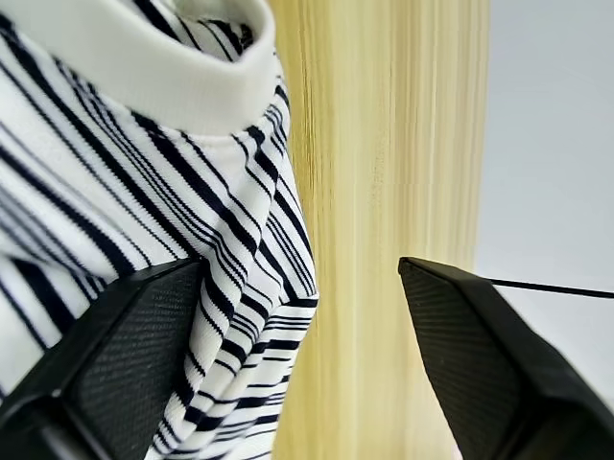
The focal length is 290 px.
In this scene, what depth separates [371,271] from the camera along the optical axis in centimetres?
21.1

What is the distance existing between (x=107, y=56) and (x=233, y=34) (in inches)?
1.51

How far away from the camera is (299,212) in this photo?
0.12 m

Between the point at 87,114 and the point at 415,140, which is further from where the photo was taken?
the point at 415,140

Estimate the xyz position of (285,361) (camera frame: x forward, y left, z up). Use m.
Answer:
(0.128, 0.009, -0.051)

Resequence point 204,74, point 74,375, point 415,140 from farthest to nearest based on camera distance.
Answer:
1. point 415,140
2. point 204,74
3. point 74,375

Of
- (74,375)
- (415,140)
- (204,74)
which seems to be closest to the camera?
(74,375)

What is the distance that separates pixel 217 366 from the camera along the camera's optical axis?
0.10 metres

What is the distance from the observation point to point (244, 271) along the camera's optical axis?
9.7 cm

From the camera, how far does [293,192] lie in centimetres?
11.7

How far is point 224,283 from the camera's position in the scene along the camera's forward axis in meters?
0.09

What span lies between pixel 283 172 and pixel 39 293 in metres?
0.08

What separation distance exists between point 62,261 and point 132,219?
0.02 m

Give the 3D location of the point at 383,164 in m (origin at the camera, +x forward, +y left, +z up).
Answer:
(0.209, -0.055, 0.059)

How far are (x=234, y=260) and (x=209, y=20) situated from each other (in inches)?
2.81

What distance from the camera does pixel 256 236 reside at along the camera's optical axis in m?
0.10

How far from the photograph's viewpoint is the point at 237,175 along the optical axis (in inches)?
3.66

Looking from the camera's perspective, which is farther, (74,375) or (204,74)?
(204,74)

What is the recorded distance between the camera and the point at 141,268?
7.8cm

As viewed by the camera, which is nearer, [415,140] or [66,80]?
[66,80]

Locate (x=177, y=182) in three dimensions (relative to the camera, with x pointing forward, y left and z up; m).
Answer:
(0.082, 0.036, 0.018)

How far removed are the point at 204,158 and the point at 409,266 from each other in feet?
0.23
